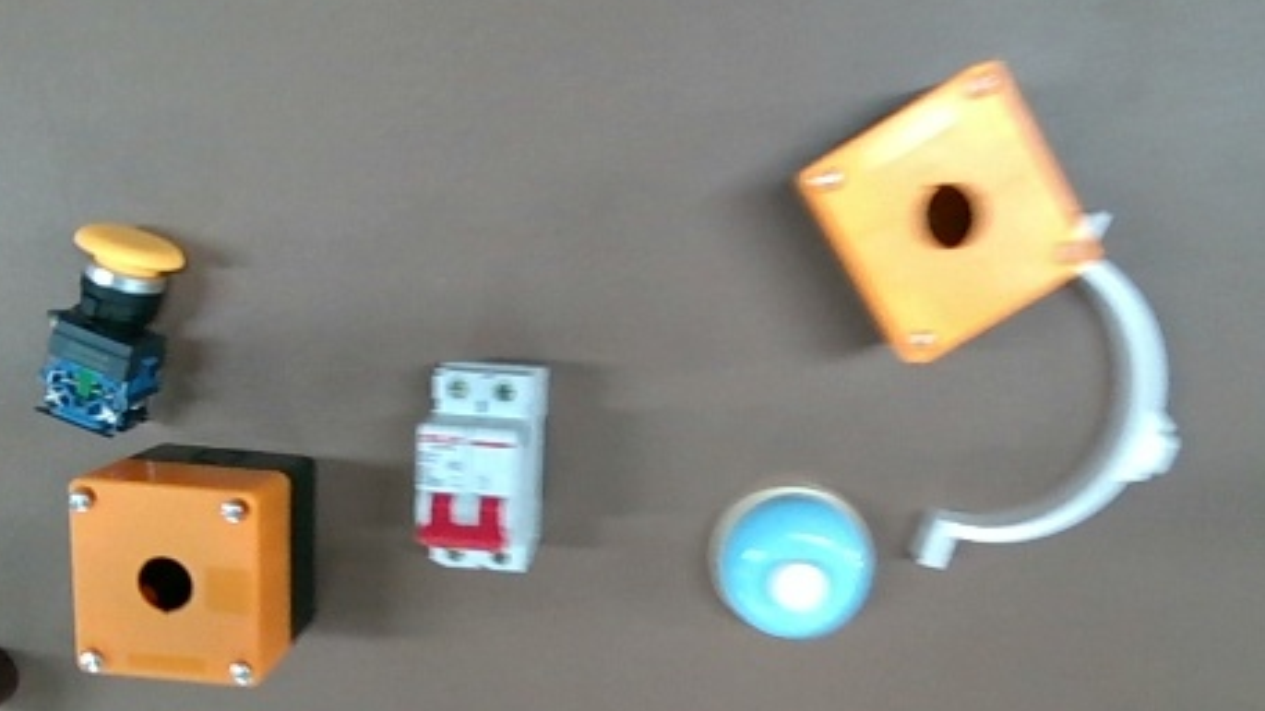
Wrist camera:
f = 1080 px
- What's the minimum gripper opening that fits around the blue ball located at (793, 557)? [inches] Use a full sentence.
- Width-wise, the blue ball located at (793, 557) comes in at 2.5 inches.
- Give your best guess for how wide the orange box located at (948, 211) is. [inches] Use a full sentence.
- A gripper closing on the orange box located at (948, 211) needs an opening of about 3.0 inches.
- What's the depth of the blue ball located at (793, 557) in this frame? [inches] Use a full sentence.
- The camera is separated from the blue ball located at (793, 557) by 16.4 inches.
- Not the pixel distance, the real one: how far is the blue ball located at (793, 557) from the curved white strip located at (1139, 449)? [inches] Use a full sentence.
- Measured point to point, the blue ball located at (793, 557) and the curved white strip located at (1139, 449) are 5.7 inches apart.
